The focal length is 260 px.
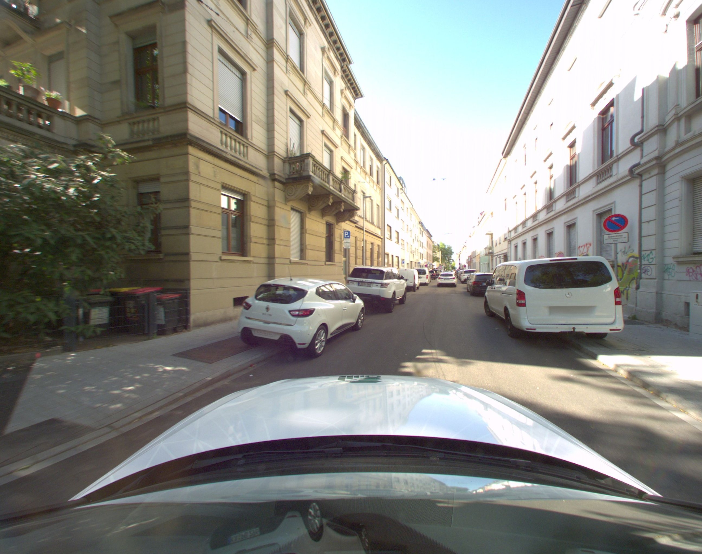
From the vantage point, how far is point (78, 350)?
4825 millimetres

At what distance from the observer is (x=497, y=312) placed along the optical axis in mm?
8055

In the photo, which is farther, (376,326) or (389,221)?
(389,221)

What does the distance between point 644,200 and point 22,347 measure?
1457 centimetres

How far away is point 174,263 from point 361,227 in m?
14.5

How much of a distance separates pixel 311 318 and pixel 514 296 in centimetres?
453

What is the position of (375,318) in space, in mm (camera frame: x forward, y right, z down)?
(9209, 685, 1503)

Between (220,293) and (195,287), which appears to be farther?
(220,293)

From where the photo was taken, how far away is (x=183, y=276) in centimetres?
680

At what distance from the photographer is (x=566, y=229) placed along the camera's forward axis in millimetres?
12749

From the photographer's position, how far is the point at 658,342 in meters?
5.28

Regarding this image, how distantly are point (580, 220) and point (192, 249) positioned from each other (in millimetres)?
14771

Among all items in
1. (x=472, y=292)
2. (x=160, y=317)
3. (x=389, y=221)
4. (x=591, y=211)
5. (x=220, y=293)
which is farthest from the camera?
(x=389, y=221)

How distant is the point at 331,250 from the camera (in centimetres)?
1425

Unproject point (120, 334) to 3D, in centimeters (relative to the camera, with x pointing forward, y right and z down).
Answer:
(616, -551, 136)

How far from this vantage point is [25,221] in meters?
4.01

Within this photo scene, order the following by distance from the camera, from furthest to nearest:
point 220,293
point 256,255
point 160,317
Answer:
point 256,255 → point 220,293 → point 160,317

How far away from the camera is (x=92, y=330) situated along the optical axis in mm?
4934

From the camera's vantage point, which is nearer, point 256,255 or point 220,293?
point 220,293

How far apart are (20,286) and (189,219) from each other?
313 cm

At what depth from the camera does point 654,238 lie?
7.18 meters

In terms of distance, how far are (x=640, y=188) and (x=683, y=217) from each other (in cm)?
170

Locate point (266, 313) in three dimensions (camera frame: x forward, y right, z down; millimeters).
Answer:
(4884, -1660, 696)
